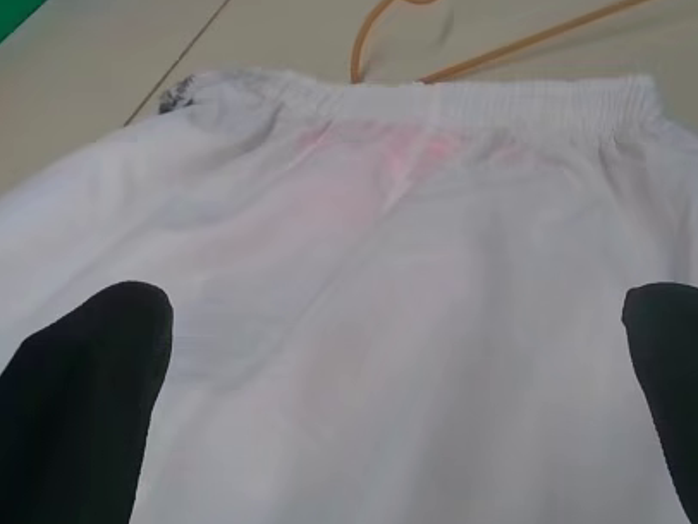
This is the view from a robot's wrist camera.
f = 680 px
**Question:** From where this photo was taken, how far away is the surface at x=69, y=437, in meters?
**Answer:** The distance between the lens and the surface at x=69, y=437 is 0.070 m.

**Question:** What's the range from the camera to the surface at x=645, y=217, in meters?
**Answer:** The photo places the surface at x=645, y=217 at a depth of 0.253 m.

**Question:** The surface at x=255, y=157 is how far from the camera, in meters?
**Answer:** From where the picture was taken, the surface at x=255, y=157 is about 0.310 m away.

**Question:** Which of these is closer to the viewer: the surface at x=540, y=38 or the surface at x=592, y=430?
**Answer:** Out of the surface at x=540, y=38 and the surface at x=592, y=430, closest to the camera is the surface at x=592, y=430.

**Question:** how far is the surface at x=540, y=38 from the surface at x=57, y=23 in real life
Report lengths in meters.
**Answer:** The Euclidean distance from the surface at x=57, y=23 to the surface at x=540, y=38 measures 0.407 m.

